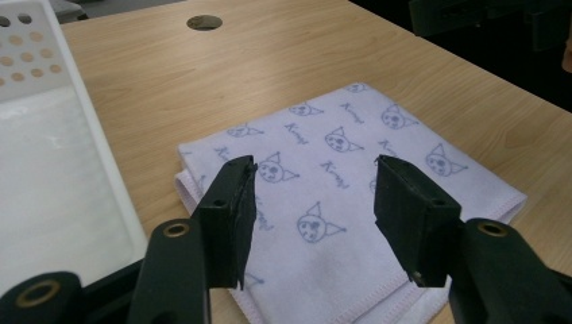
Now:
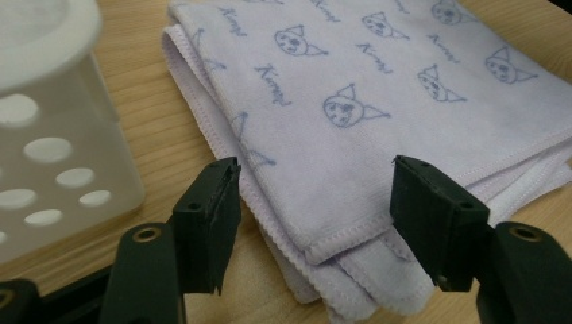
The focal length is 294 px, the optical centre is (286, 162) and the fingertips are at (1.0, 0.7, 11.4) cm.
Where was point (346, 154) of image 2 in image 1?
[315, 266]
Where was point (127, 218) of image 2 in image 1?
out of view
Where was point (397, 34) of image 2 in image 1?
[353, 146]
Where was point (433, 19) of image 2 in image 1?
[383, 125]
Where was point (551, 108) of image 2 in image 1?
[478, 197]
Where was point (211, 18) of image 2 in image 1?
[209, 161]
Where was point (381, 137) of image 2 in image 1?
[338, 250]
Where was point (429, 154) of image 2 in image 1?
[377, 258]
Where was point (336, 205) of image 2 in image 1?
[309, 311]
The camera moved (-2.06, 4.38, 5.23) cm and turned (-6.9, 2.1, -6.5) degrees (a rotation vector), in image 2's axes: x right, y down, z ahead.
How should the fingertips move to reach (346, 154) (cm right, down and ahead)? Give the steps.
Same point in image 1: (315, 266)
Lens distortion: small
Corrected for the turn = (315, 266) rotated by (6.9, -2.1, 6.5) degrees = (294, 229)
Disparity in y = 229 − 154 = 75 px
Pixels from centre = 229 − 162 = 67 px
Depth = (focal length × move down − pixels from centre × move ahead) ÷ disparity = (294 × 4.38 − 67 × 5.23) ÷ 75 = (1287.72 − 350.41) ÷ 75 = 937.31 ÷ 75 = 12.5 cm
Right of the camera = (x − centre x) × depth ÷ focal length = (346 − 286) × 12.5 ÷ 294 = 2.6 cm
Down from the camera = (y − centre y) × depth ÷ focal length = (154 − 162) × 12.5 ÷ 294 = -0.3 cm
From the fingertips = (right, down, depth) − fingertips = (2.6, -0.3, 12.5) − (1.0, 0.7, 11.4) = (1.6, -1.0, 1.1) cm
Between the fingers? maybe
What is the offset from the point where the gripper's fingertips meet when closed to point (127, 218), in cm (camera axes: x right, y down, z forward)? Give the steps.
Same point in image 1: out of view, so can't triangulate
Estimated depth ≈ 12.0 cm
Right of the camera = (x − centre x) × depth ÷ focal length = (127 − 286) × 12.0 ÷ 294 = -6.5 cm
Down from the camera = (y − centre y) × depth ÷ focal length = (218 − 162) × 12.0 ÷ 294 = 2.3 cm
From the fingertips = (right, down, depth) − fingertips = (-6.5, 2.3, 12.0) − (1.0, 0.7, 11.4) = (-7.5, 1.6, 0.6) cm
Between the fingers? no
